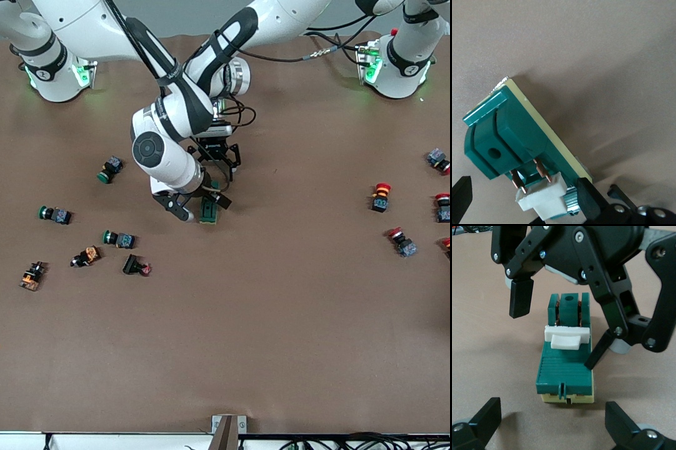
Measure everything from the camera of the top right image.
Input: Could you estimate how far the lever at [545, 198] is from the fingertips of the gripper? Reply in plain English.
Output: The lever at [545, 198] lies roughly 3.9 centimetres from the fingertips.
